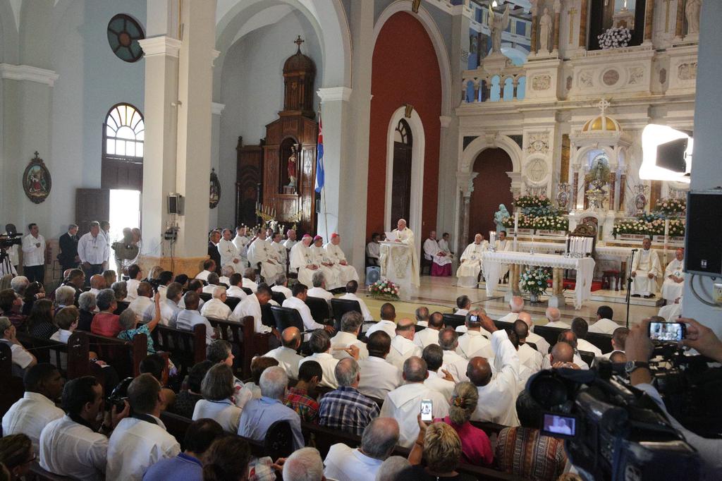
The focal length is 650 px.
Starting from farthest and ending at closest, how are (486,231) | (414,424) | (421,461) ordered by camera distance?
(486,231), (414,424), (421,461)

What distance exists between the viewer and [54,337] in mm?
5781

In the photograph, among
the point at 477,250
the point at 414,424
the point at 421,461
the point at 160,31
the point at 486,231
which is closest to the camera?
the point at 421,461

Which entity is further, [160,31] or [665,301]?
[665,301]

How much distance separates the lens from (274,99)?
1866 cm

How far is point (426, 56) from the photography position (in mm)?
18578

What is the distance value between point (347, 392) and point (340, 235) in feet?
36.5

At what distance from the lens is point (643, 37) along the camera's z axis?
16.6 meters

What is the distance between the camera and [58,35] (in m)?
14.9

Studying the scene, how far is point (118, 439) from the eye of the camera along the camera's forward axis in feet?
11.2

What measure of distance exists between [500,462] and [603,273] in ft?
43.1

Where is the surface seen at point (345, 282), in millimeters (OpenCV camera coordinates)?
(-355, 939, 14461)

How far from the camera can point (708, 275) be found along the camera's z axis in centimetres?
383

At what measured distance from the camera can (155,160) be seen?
11.5 meters

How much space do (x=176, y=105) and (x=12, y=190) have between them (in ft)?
13.7

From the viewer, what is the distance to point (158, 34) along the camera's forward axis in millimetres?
11398

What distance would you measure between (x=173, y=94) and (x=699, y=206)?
960 centimetres

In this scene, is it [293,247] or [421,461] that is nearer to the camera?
[421,461]

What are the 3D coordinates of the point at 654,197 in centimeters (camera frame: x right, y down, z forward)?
(730, -106, 1605)

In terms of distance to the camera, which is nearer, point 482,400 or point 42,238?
point 482,400

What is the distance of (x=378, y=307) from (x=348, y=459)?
9098mm

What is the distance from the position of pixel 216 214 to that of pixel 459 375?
1453 cm

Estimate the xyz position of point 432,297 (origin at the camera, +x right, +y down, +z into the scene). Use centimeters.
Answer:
(151, 121, 1363)
